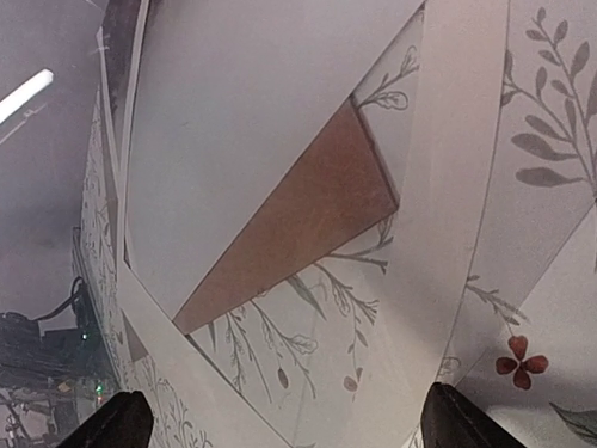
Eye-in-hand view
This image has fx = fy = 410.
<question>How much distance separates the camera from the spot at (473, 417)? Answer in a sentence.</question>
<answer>It's 75mm away.</answer>
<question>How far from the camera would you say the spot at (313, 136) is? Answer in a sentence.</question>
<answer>Its depth is about 134mm.</answer>
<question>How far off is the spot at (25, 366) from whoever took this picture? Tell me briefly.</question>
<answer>About 400mm.</answer>
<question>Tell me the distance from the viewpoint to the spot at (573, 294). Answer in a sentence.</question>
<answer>The spot at (573, 294) sits about 72mm away.</answer>
